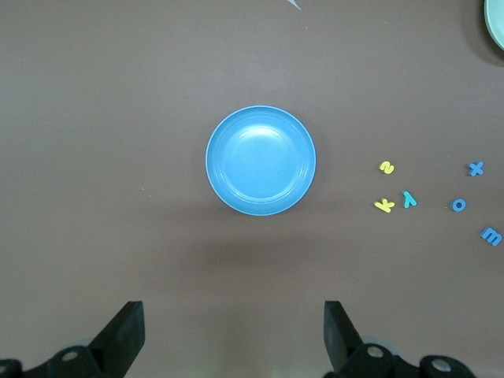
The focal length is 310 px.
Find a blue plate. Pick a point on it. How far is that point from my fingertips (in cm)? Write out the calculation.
Where the fingertips would meet: at (235, 307), depth ≈ 16.4 cm
Blue plate: at (260, 150), depth ≈ 55.8 cm
Forward = object depth - fingertip depth = 55.8 - 16.4 = 39.4 cm
Right of the fingertips ≈ 2.1 cm
Down from the fingertips ≈ -14.0 cm
Straight-line distance = sqrt(forward^2 + right^2 + down^2) = sqrt(39.4^2 + 2.1^2 + (-14.0)^2) = 41.9 cm
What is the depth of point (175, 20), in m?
0.526
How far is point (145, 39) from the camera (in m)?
0.532
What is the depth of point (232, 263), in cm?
60.7
